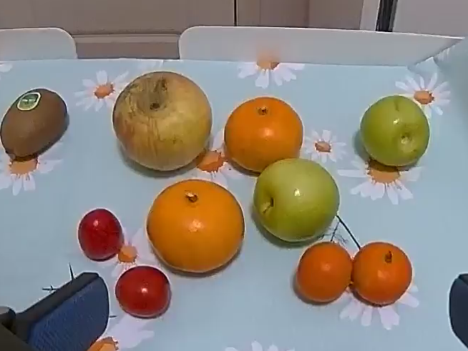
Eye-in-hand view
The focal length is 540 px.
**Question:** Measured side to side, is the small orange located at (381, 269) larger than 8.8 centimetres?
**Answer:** No

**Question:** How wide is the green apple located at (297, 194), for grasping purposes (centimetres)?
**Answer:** 5.5 centimetres

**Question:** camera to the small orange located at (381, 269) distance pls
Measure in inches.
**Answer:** 12.3 inches

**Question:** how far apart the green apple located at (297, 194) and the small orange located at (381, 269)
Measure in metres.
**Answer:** 0.069 metres

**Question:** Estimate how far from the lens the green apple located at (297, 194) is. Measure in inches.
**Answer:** 13.0 inches

